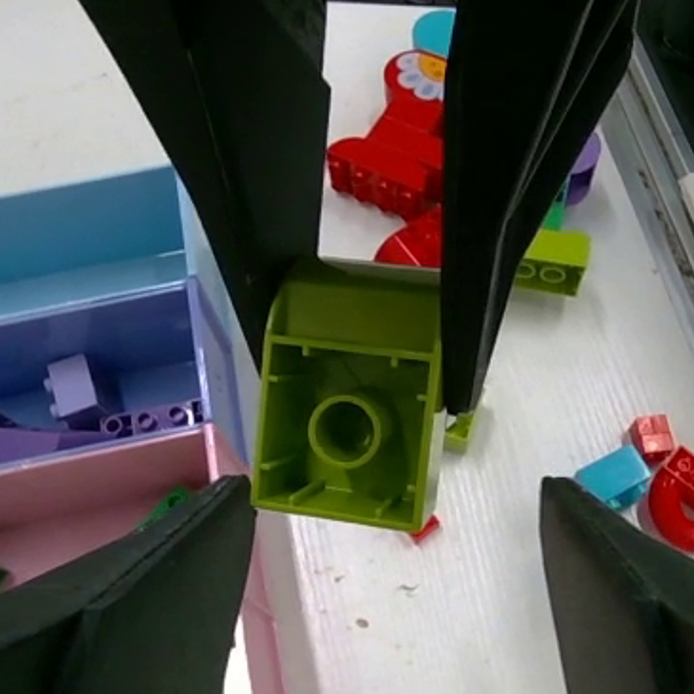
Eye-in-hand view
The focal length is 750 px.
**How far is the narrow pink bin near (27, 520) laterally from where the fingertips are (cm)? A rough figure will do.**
left: 19 cm

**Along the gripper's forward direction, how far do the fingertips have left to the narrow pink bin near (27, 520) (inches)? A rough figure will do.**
about 4 in

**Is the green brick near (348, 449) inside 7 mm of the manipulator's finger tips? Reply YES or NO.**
NO

